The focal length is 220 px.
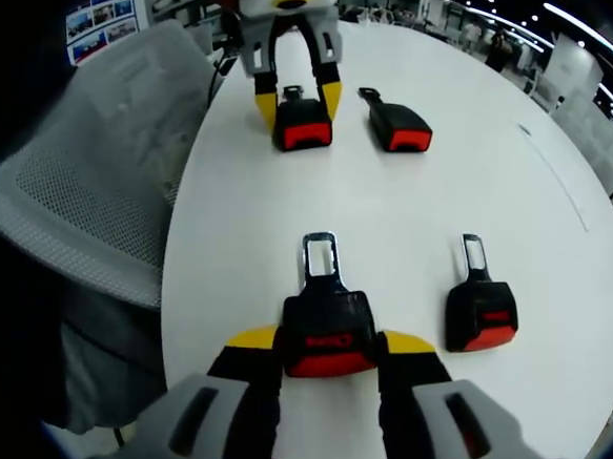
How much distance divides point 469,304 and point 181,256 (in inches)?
8.10

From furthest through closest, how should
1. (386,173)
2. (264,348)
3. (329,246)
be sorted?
(386,173)
(329,246)
(264,348)

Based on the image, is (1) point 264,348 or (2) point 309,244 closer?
(1) point 264,348

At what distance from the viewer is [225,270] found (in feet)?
0.486

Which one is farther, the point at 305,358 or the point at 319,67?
the point at 319,67

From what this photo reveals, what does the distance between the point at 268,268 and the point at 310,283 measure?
3.4 centimetres

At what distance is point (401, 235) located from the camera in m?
0.155

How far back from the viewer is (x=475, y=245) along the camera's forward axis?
146 millimetres

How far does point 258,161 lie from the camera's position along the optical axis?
0.202 m

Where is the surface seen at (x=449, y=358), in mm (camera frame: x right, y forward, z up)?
(93, 106, -85)

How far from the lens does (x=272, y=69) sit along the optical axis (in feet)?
0.562

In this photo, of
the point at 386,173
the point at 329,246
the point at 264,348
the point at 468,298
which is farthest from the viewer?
the point at 386,173

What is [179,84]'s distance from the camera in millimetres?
292

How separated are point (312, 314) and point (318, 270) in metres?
0.039

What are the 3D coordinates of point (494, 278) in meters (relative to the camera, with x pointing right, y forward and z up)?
(0.152, 0.129, -0.039)

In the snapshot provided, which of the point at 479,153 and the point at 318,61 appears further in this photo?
the point at 479,153

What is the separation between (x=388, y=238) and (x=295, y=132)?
0.122 meters

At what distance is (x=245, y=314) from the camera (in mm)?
132

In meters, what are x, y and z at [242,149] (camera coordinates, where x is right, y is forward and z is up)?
(-0.067, 0.214, 0.083)

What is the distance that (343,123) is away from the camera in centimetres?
23.0

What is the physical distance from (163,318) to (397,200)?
0.679 ft

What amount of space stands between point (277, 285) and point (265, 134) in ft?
0.538

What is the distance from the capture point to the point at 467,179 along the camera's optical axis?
18.2 cm
